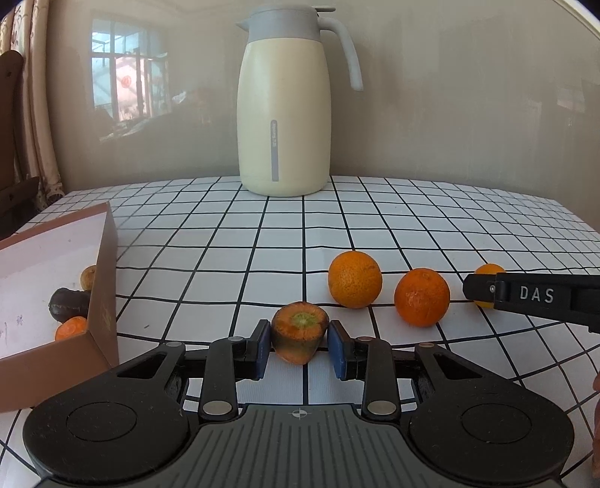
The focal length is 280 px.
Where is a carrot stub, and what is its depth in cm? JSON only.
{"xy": [299, 332], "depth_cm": 13.4}
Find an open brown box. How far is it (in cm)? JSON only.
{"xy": [103, 300], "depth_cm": 15.1}
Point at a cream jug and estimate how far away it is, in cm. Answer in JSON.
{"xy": [283, 123], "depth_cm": 31.3}
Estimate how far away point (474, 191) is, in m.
0.437
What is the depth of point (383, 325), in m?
0.180
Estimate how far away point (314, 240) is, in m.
0.276
